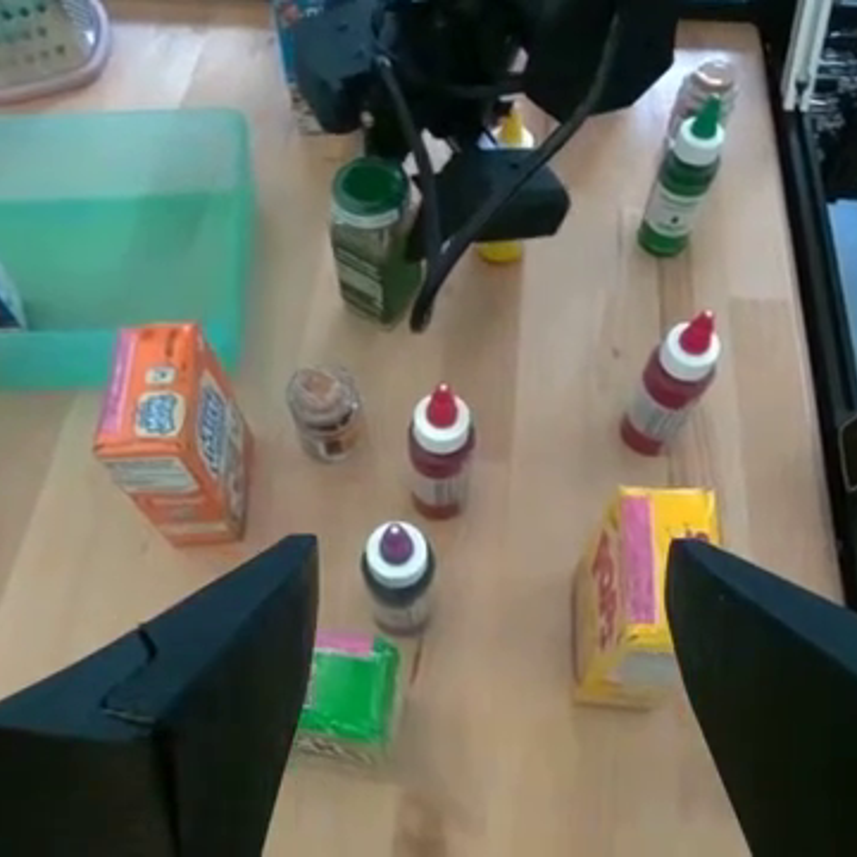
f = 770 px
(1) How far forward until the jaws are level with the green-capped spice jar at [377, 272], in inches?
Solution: 15.0 in
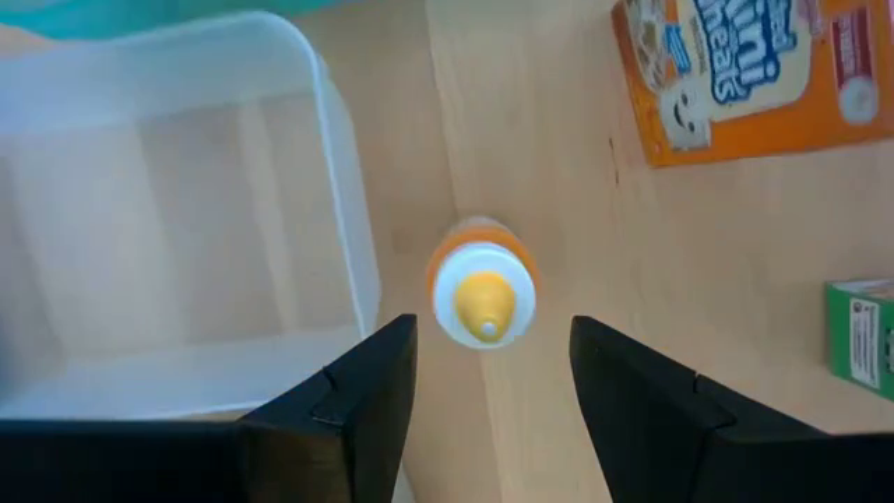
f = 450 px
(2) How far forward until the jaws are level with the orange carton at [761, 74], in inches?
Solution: 1.1 in
